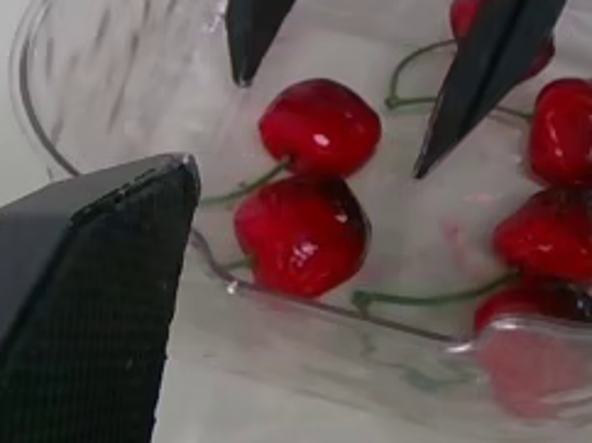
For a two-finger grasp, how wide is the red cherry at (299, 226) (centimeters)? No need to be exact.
About 3 centimeters
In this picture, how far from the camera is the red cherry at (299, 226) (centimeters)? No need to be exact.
About 23 centimeters
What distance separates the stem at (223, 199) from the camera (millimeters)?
About 255 millimeters
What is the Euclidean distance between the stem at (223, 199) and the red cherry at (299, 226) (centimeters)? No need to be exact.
About 3 centimeters
